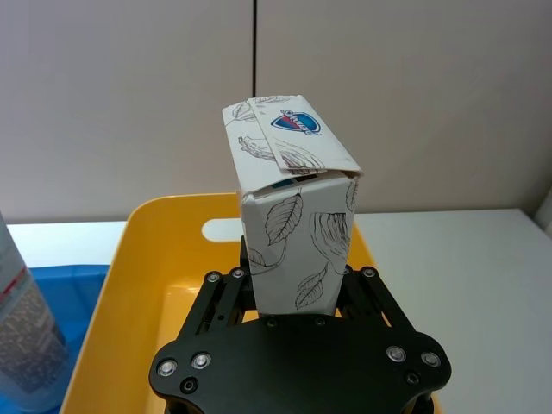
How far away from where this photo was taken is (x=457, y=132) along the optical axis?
46.4 cm

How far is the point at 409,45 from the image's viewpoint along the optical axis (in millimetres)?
383

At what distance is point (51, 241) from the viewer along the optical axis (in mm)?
414

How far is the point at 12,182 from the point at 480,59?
591mm

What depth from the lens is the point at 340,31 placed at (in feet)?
1.195

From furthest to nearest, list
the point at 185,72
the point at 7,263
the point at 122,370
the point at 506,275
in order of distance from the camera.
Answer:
the point at 506,275, the point at 185,72, the point at 122,370, the point at 7,263

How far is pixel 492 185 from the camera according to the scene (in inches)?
20.95

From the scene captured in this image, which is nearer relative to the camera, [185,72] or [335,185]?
[335,185]

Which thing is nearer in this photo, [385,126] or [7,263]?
[7,263]

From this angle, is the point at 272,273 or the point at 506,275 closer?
the point at 272,273

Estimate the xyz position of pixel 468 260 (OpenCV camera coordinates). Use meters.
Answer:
(0.255, 0.074, 0.449)

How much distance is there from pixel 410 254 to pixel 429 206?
0.134m

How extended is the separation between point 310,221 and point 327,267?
0.079ft

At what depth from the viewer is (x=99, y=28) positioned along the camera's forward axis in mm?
330

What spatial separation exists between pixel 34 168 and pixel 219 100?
243 mm

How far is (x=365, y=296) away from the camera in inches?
5.55

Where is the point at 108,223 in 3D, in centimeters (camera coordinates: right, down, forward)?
(-22.7, 2.4, 45.3)

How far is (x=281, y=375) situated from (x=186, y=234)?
0.252 m

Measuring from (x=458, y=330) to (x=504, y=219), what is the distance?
26.0cm

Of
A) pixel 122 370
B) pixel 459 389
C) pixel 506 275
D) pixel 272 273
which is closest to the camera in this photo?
pixel 272 273

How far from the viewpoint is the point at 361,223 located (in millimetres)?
492

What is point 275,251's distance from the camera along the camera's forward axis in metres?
0.105

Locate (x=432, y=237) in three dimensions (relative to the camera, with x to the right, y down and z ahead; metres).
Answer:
(0.221, 0.045, 0.482)
